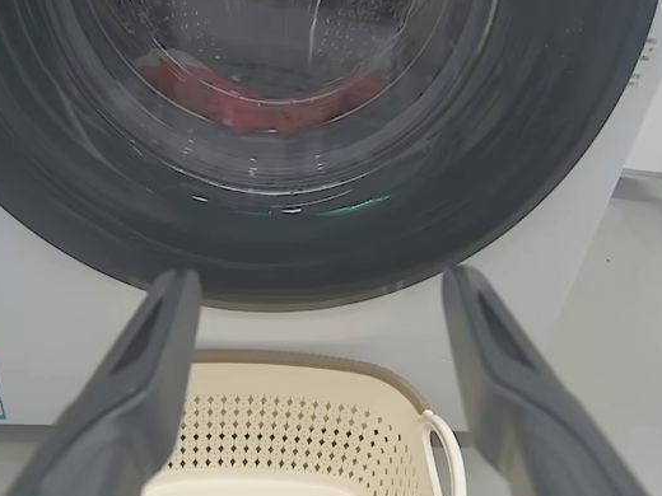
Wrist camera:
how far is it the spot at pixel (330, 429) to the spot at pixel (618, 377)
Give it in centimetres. 41.2 cm.
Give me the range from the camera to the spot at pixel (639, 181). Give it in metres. 1.249 m.
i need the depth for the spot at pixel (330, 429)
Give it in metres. 0.554 m.
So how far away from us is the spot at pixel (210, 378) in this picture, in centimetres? 52.6 cm.
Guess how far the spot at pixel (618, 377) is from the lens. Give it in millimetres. 782 mm.
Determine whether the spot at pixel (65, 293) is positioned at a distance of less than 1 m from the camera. Yes.
